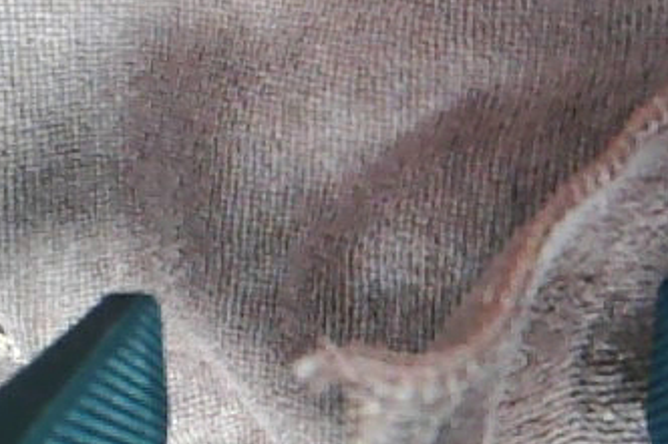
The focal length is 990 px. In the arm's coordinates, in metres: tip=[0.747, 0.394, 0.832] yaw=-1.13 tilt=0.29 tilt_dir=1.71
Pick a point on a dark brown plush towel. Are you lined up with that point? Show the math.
Dark brown plush towel: at (361, 19)
Going straight down, the gripper lands at: (440, 272)
Offset right in the picture ≈ -0.014 m
Offset up in the picture ≈ 0.035 m
Picture right, in the arm's axes = (cos(yaw), sin(yaw)) = (cos(-1.13), sin(-1.13)) = (0.427, -0.904)
Picture up, in the arm's axes = (-sin(yaw), cos(yaw)) = (0.904, 0.427)
Move = offset right × picture right + offset up × picture up = -0.014 × (0.427, -0.904) + 0.035 × (0.904, 0.427) = (0.026, 0.028) m
Target = tip + move = (0.747, 0.394) + (0.026, 0.028) = (0.773, 0.422) m
Distance to move = √(0.026² + 0.028²) = 0.038 m
Lined up (within 0.02 m)? 0.038 ≥ 0.02, so no
